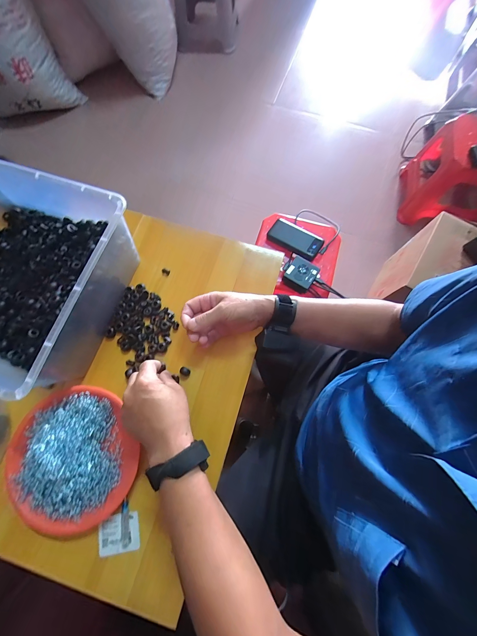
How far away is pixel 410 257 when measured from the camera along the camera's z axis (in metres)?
0.758

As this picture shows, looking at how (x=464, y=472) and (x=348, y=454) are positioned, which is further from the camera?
(x=348, y=454)

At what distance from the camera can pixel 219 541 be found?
272 millimetres

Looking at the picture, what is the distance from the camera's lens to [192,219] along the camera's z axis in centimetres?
185.5

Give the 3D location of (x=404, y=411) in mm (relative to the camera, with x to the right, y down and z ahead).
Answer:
(169, 95, 266)

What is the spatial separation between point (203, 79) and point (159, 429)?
1.498 m

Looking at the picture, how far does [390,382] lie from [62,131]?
159.9cm

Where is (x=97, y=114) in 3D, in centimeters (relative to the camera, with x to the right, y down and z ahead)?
(-65.0, -93.7, 120.8)

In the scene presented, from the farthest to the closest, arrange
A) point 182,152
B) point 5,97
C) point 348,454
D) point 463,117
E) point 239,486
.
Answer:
1. point 182,152
2. point 5,97
3. point 463,117
4. point 239,486
5. point 348,454

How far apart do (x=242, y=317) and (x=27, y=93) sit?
137.4 cm

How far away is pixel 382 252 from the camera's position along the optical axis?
1.040 metres

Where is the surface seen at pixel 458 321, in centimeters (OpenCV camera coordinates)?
(21.9, 0.3, 26.1)

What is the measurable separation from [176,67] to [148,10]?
0.210 meters

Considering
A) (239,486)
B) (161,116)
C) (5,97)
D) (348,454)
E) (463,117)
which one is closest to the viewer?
(348,454)

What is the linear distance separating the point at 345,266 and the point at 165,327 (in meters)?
0.870

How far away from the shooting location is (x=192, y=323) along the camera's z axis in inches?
15.87

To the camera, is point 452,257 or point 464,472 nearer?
point 464,472

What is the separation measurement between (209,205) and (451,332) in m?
1.779

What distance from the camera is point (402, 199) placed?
3.798ft

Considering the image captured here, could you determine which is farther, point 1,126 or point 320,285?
point 1,126

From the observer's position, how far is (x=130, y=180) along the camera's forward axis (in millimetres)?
1441

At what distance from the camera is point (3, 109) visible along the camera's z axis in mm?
1073

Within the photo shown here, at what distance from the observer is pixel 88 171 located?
1313mm
